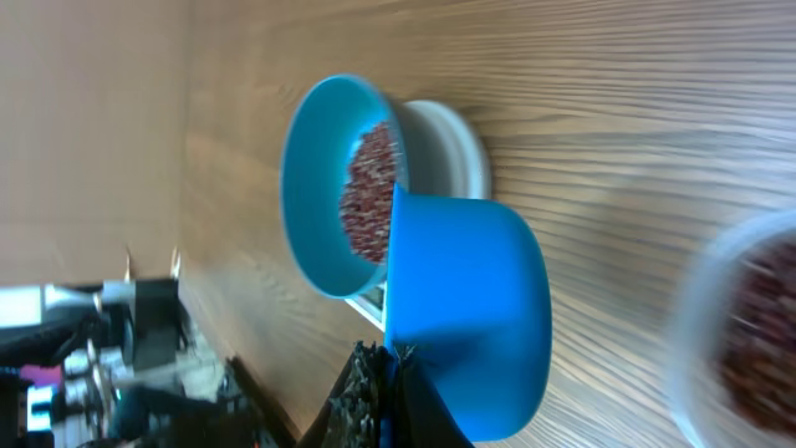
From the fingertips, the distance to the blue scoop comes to 3.1 cm.
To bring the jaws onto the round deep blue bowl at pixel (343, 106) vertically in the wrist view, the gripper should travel 1.8 cm up.
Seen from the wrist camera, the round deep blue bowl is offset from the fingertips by 4.5 cm to the left.
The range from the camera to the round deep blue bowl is 34.2 cm.
